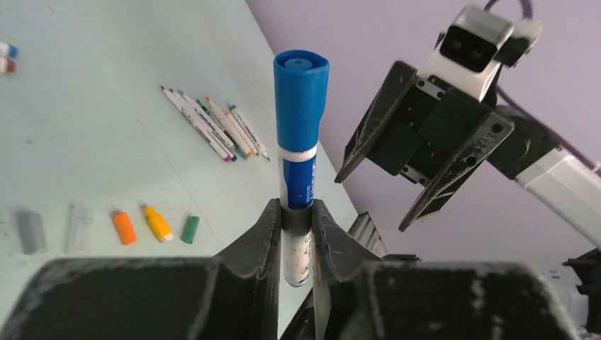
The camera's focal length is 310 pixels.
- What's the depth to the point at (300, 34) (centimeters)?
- ~75.5 centimeters
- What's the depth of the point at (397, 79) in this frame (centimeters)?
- ~26.9 centimeters
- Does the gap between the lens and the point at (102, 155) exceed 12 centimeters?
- yes
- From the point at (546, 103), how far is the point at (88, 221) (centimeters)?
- ~77.6 centimeters
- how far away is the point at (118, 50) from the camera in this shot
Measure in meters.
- ~0.373 meters
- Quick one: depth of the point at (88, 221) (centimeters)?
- ~27.1 centimeters
